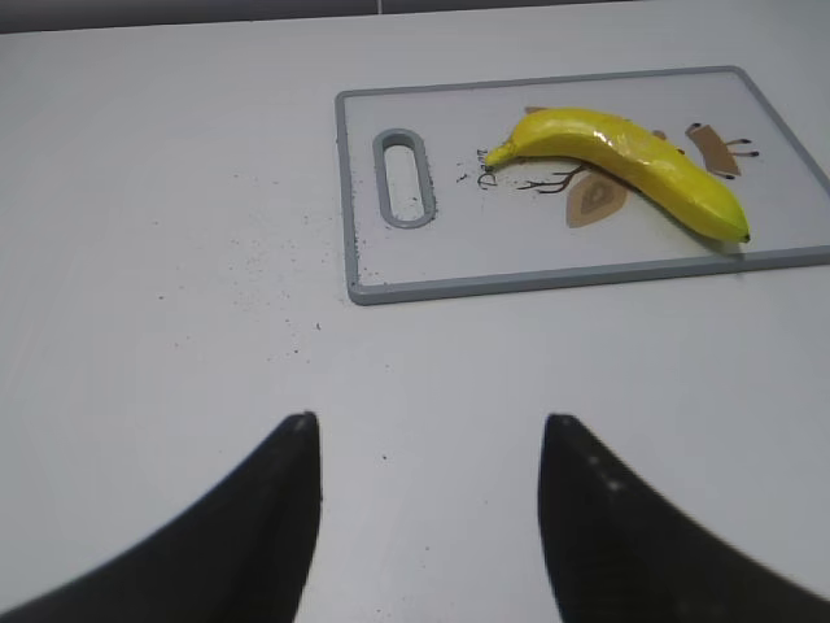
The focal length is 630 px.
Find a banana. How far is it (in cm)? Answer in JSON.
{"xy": [603, 139], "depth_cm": 46.6}
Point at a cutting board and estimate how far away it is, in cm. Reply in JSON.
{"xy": [436, 230], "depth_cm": 45.2}
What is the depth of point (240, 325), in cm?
40.8
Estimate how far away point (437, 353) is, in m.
0.39
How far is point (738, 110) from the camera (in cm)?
52.8
